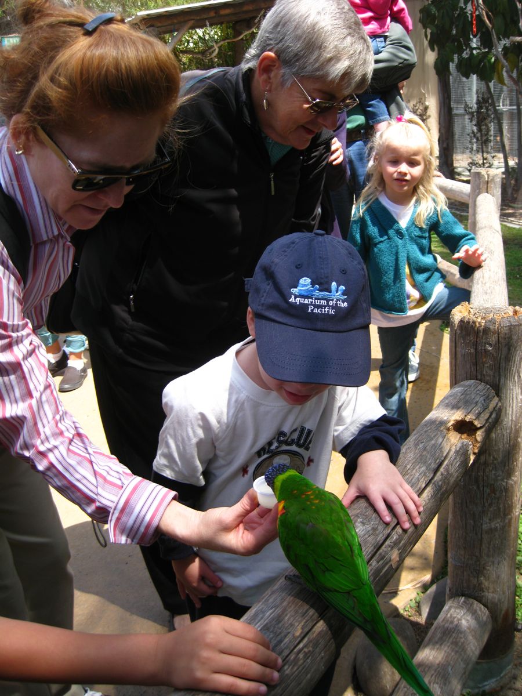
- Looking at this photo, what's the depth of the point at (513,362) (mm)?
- 1532 mm from the camera.
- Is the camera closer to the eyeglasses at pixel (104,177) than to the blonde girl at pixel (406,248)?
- yes
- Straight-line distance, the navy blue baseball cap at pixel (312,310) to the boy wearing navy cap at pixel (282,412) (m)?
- I'd say 0.168 m.
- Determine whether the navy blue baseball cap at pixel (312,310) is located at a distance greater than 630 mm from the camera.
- yes
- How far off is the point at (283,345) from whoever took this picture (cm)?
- Approximately 127.5 cm.
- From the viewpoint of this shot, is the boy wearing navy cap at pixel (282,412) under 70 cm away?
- no
